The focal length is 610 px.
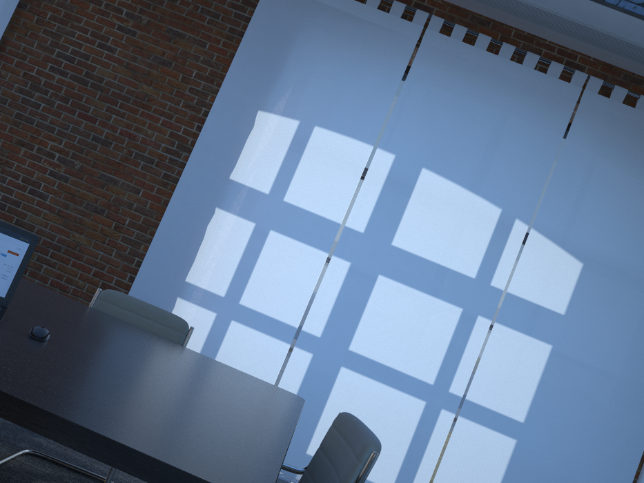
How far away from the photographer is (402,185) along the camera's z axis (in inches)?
188

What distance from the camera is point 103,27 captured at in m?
5.08

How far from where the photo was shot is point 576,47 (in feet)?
16.3

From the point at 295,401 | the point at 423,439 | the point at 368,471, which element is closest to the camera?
the point at 368,471

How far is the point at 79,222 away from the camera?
4.87 m

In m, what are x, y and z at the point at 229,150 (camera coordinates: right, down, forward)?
(-0.73, -0.72, 4.85)

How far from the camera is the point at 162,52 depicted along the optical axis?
5.05m

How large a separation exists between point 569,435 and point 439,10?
3.50m

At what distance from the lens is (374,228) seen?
475 centimetres

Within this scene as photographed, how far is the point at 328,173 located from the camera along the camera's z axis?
4.81m

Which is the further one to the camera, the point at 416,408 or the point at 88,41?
the point at 88,41

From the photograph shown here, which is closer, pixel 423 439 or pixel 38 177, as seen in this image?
pixel 423 439

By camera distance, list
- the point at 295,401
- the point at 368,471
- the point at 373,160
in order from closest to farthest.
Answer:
the point at 368,471, the point at 295,401, the point at 373,160

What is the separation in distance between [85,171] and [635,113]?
4.38 m

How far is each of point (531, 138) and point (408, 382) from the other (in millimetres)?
2127

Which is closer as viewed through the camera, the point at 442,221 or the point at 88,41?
the point at 442,221

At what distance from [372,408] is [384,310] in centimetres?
74

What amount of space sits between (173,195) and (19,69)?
1697 mm

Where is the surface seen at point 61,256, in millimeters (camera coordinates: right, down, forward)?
(-2059, 118, 4837)

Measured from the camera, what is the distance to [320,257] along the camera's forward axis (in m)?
4.73

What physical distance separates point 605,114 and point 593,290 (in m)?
1.39

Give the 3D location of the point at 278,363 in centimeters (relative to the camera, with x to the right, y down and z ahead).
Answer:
(-33, 93, 462)

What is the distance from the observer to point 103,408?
1.45 metres
